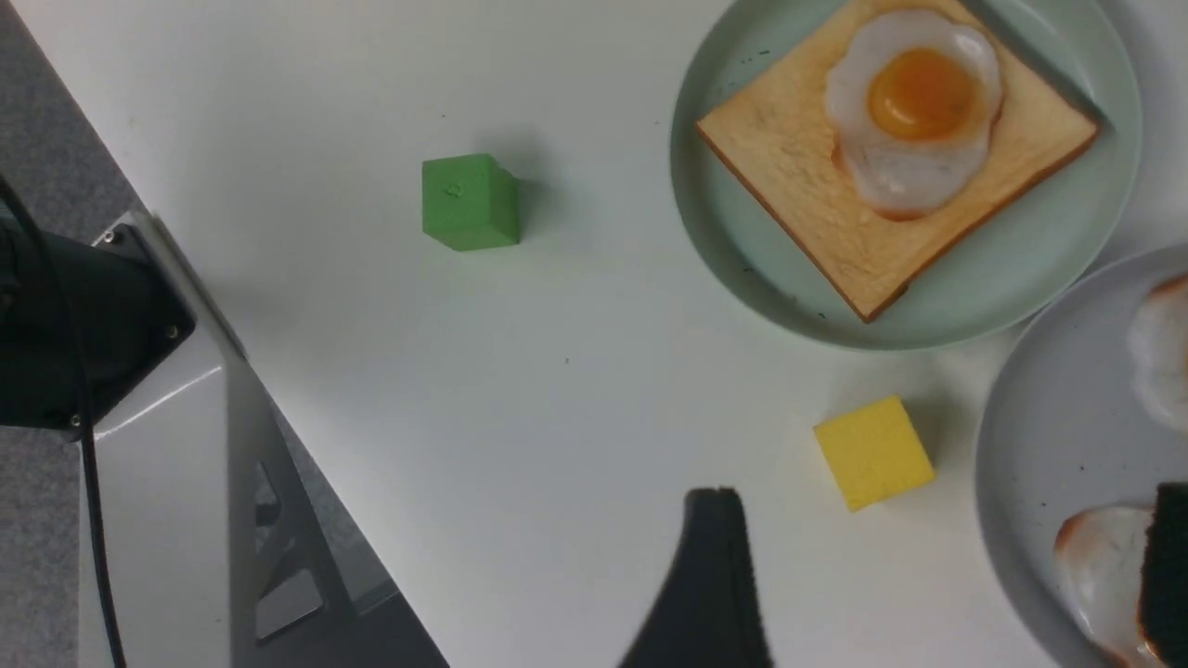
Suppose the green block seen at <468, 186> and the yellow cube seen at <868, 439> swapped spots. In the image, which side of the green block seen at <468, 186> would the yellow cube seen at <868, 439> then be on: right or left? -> left
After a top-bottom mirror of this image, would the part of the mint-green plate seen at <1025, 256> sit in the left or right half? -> right
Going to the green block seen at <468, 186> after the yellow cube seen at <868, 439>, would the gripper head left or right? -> left
